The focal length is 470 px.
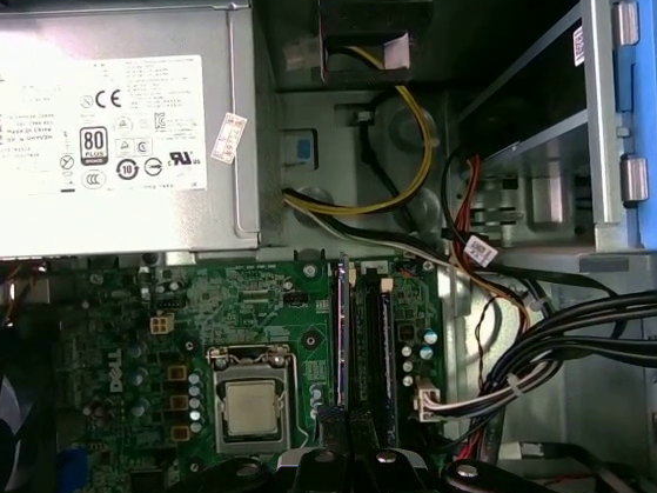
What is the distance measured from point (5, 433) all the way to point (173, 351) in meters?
0.10

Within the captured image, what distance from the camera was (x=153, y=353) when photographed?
284mm

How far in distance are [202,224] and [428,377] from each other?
0.623 ft

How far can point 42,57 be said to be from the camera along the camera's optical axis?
5.64 inches

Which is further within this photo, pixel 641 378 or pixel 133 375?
pixel 641 378

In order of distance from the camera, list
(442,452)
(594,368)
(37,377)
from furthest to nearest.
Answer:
1. (594,368)
2. (442,452)
3. (37,377)

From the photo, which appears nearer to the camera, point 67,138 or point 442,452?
point 67,138

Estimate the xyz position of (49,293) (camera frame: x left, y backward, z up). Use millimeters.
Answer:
(156, -256, -26)

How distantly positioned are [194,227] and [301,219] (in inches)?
6.03

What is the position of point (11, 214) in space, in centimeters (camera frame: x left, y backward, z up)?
(10.0, -14.4, 1.0)

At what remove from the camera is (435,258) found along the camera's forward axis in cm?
27.8

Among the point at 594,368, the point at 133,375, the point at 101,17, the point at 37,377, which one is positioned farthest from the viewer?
the point at 594,368

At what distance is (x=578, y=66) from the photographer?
15.5 cm

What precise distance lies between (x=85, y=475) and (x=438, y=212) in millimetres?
272

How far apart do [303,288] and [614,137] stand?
0.19 m

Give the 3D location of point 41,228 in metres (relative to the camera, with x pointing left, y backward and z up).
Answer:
(0.091, -0.144, 0.006)

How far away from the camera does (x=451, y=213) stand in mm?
292

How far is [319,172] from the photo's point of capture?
0.30 m

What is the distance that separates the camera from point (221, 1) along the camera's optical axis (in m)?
0.14

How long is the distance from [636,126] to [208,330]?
236 mm

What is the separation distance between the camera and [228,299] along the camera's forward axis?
286 millimetres

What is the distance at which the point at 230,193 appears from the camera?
0.477ft

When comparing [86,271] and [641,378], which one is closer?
[86,271]
